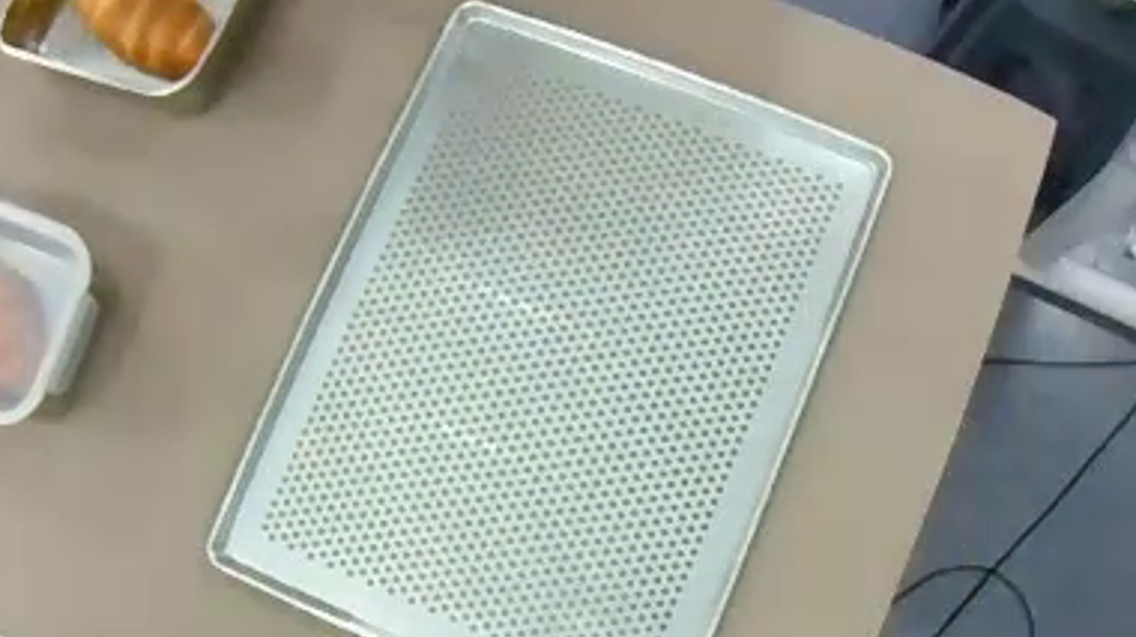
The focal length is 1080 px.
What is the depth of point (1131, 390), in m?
1.533
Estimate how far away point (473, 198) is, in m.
0.679
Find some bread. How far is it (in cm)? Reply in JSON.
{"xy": [147, 16], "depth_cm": 66.2}
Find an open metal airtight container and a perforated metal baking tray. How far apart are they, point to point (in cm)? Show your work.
Open metal airtight container: pixel (43, 34), depth ≈ 70.6 cm
Perforated metal baking tray: pixel (551, 366), depth ≈ 66.3 cm
Difference across the image ≈ 46.6 cm
Depth difference = 70.6 - 66.3 = 4.3 cm
Straight-line distance = √(difference across the image² + depth difference²) = √(46.6² + 4.3²) = 46.8 cm
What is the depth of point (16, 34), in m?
0.676
